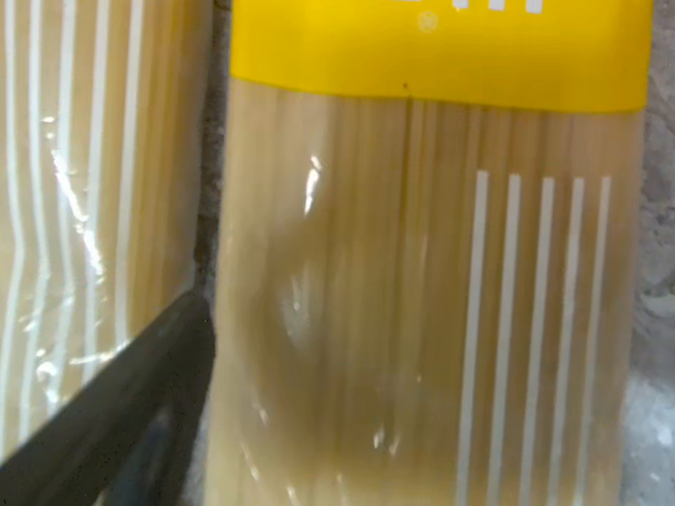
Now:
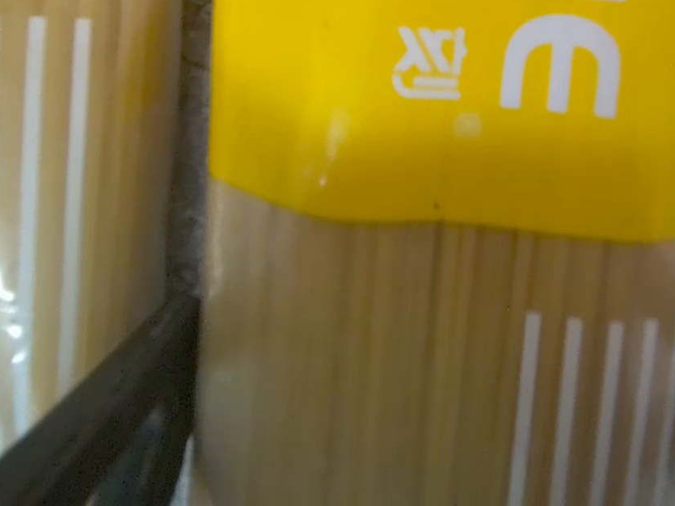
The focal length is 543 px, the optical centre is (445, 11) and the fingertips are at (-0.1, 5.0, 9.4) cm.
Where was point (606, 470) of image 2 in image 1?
[545, 299]
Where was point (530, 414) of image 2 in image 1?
[482, 252]
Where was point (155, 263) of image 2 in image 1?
[192, 162]
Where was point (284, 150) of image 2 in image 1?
[286, 45]
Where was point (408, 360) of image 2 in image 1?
[386, 208]
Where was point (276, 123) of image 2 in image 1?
[280, 24]
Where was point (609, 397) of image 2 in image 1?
[545, 238]
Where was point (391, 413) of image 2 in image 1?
[373, 251]
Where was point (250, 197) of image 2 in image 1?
[261, 85]
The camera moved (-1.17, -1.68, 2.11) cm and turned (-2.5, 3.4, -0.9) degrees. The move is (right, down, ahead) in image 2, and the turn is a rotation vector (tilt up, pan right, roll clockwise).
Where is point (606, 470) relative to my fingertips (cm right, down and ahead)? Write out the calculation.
In image 1: (545, 299)
Lens distortion: small
With the camera's turn undone = (545, 299) rotated by (2.5, -3.4, 0.9) degrees = (506, 268)
Shift in y = 268 - 470 = -202 px
Pixels from centre = 268 - 11 = 257 px
Depth = (focal length · move down - pixels from centre · move ahead) / shift = (543 · (-1.68) - 257 · 2.11) / (-202) = (-912.24 - 542.27) / (-202) = -1454.51 / (-202) = 7.2 cm
Right of the camera ≈ 2.2 cm
Down from the camera ≈ 5.7 cm
Offset = (right, down, depth) - fingertips = (2.2, 5.7, 7.2) - (-0.1, 5.0, 9.4) = (2.3, 0.7, -2.2) cm
Would closing now pinch that exact spot? maybe
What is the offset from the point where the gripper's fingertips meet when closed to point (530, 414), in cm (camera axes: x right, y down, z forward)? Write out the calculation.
In image 1: (482, 252)
Lens distortion: small
With the camera's turn undone = (482, 252) rotated by (2.5, -3.4, 0.9) degrees = (446, 224)
Shift in y = 224 - 414 = -190 px
Pixels from centre = 224 - 11 = 213 px
Depth = (focal length · move down - pixels from centre · move ahead) / shift = (543 · (-1.68) - 213 · 2.11) / (-190) = (-912.24 - 449.43) / (-190) = -1361.67 / (-190) = 7.2 cm
Right of the camera ≈ 1.1 cm
Down from the camera ≈ 5.0 cm
Offset = (right, down, depth) - fingertips = (1.1, 5.0, 7.2) - (-0.1, 5.0, 9.4) = (1.2, 0.0, -2.2) cm
Would closing now pinch that exact spot? maybe
